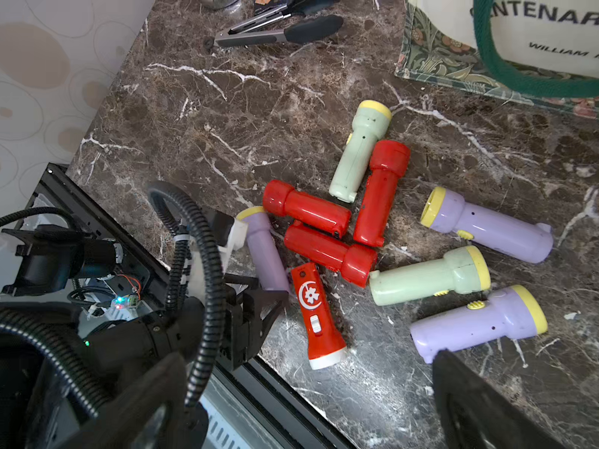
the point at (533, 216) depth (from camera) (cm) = 27.6
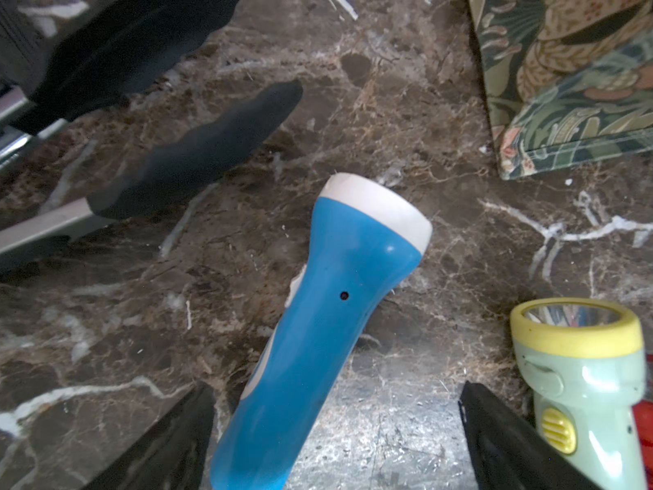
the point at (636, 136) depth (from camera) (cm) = 15.2
